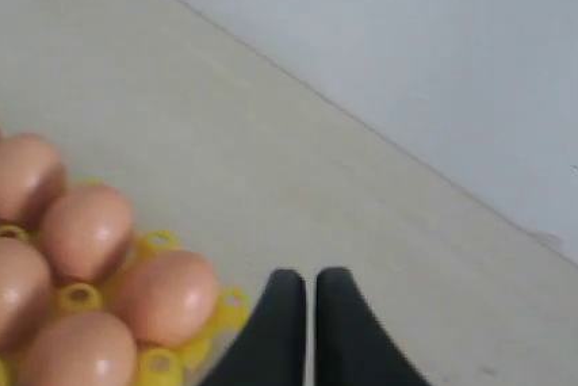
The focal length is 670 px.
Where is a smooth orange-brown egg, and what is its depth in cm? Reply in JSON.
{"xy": [87, 226], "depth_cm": 30.4}
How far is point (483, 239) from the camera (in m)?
0.462
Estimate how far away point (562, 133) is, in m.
0.424
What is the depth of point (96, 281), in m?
0.308
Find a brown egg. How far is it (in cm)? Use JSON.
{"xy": [168, 294], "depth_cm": 29.2}
